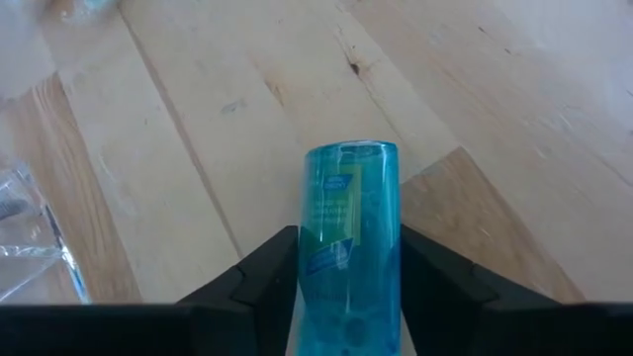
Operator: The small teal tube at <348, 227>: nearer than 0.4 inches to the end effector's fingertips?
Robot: nope
